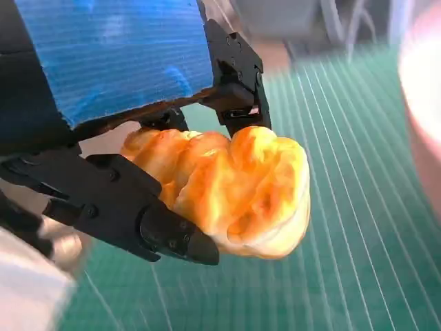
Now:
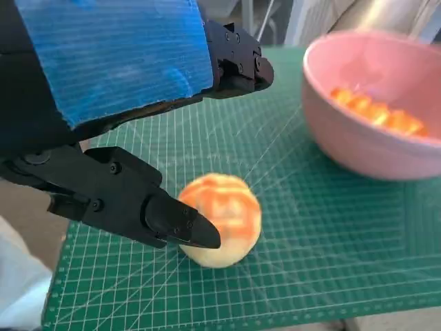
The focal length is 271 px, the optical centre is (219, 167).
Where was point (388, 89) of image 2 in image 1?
out of view
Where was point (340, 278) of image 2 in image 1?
out of view
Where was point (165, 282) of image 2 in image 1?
out of view
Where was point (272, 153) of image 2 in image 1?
[371, 254]
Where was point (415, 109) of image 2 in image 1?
out of view
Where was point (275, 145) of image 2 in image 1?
[376, 235]
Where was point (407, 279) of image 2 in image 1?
out of view
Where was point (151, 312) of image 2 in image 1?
out of view
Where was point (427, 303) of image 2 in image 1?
out of view
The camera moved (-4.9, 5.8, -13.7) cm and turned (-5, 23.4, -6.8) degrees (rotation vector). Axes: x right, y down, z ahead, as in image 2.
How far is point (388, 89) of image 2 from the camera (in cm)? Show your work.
In image 1: out of view, so can't triangulate
Estimated depth ~ 32.6 cm
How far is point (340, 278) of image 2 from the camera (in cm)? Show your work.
In image 1: out of view, so can't triangulate
Estimated depth ~ 22.5 cm
